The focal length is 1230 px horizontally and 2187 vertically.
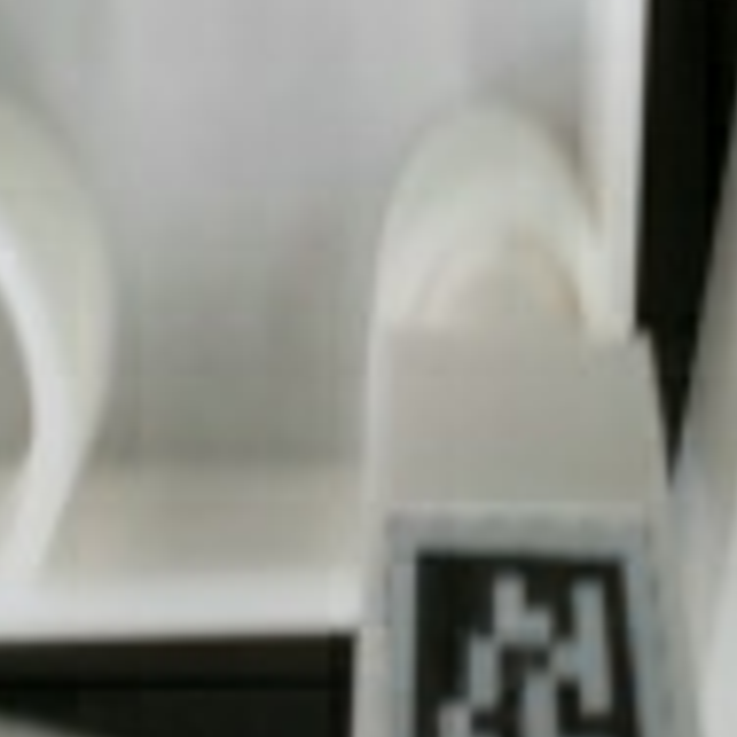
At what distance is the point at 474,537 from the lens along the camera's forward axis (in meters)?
0.119

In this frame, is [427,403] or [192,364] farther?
[192,364]

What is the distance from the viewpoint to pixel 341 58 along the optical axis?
175 mm

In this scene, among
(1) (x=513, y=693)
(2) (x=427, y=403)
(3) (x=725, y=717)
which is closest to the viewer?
(1) (x=513, y=693)

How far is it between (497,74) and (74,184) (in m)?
0.059

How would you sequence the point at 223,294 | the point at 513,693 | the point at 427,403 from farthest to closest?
the point at 223,294, the point at 427,403, the point at 513,693

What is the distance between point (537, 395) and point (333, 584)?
0.148 ft

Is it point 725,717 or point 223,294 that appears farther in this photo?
point 223,294

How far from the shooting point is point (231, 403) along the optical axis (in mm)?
183

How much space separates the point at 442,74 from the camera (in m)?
0.175

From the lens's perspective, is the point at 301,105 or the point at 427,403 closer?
the point at 427,403

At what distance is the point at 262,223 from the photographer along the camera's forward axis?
0.179 m

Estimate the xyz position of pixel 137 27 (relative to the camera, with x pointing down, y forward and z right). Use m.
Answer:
(-0.026, 0.176, -0.031)

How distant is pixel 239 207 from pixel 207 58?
0.039 ft

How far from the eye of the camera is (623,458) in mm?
124

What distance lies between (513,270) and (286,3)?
3.8 cm

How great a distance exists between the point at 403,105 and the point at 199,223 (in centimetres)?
3.0

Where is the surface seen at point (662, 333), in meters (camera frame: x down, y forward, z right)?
(-0.003, 0.179, 0.043)

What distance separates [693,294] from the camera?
7.00 inches

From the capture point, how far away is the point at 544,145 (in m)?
0.168

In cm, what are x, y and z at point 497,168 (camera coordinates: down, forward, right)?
(-1.5, 16.6, 1.7)

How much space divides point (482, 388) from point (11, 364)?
0.258 feet

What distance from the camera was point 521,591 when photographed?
0.376 ft
